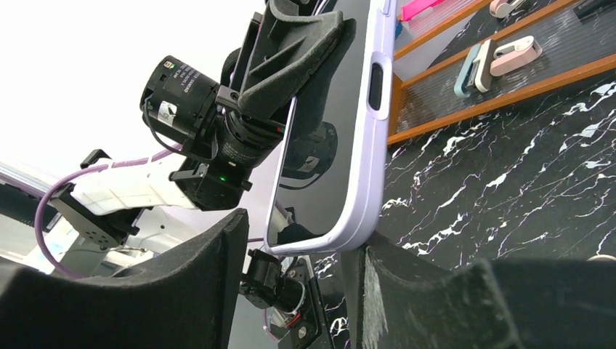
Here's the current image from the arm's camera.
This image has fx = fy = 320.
### how far is the point at 418,75 from the point at 484,222 in real life
A: 41.5 cm
B: 74.7 cm
A

### Tell me if the point at 484,222 is nearer to the camera than 29 cm.
A: No
B: Yes
A

### Find the distance between the point at 373,270 and the camera.
A: 2.9 cm
B: 7.6 cm
C: 1.8 cm
D: 4.7 cm
B

### Is the point at 445,205 more remote from the camera than the point at 418,75?
A: No
B: Yes
A

